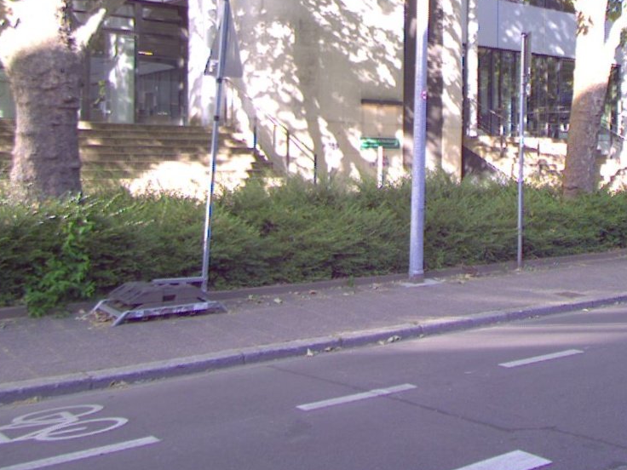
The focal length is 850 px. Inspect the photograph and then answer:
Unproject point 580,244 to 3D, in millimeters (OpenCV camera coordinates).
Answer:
(4110, 155, 12711)

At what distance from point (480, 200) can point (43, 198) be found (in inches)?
260

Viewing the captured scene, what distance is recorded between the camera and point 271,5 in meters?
18.9

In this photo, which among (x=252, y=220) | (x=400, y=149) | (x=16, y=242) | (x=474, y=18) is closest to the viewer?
(x=16, y=242)

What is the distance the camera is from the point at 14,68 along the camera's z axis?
8.68 metres

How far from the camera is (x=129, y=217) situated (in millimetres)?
9453

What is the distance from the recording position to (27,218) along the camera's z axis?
8.20 m

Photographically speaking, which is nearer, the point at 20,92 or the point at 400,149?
the point at 20,92

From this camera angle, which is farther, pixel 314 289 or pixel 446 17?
pixel 446 17

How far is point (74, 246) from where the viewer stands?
27.3 feet

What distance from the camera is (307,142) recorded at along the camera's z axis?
16.5 m

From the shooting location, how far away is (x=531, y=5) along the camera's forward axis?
98.8 feet

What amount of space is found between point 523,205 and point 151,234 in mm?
5504

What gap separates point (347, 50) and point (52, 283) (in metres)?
12.8

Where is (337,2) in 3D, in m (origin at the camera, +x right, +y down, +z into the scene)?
(0.58, -5.22, 19.49)

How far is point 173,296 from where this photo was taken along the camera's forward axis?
329 inches

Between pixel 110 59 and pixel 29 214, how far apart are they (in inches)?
611

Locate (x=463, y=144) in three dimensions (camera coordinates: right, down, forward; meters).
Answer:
(4.23, -2.45, 23.38)

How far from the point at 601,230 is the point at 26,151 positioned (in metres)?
8.46

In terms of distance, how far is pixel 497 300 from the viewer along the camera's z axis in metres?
9.32

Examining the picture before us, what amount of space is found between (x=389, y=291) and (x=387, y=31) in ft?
38.8

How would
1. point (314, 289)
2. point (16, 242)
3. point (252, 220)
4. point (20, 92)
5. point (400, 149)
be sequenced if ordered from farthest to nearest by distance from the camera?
point (400, 149)
point (252, 220)
point (314, 289)
point (20, 92)
point (16, 242)

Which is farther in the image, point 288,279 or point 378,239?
point 378,239
